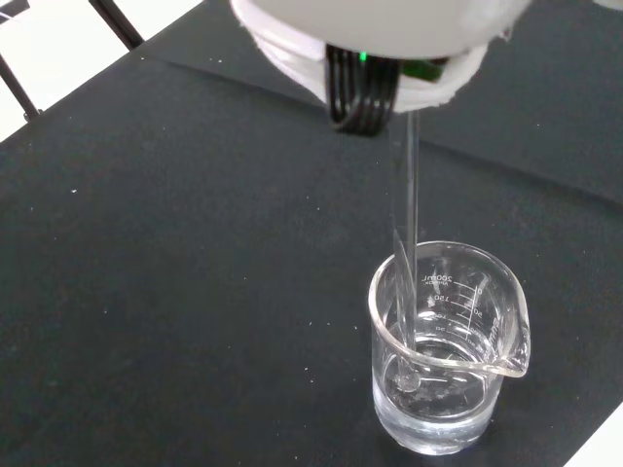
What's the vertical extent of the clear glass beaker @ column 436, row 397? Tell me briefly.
Its top is 9.9cm up.

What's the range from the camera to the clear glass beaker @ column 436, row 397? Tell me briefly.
27.4cm from the camera.

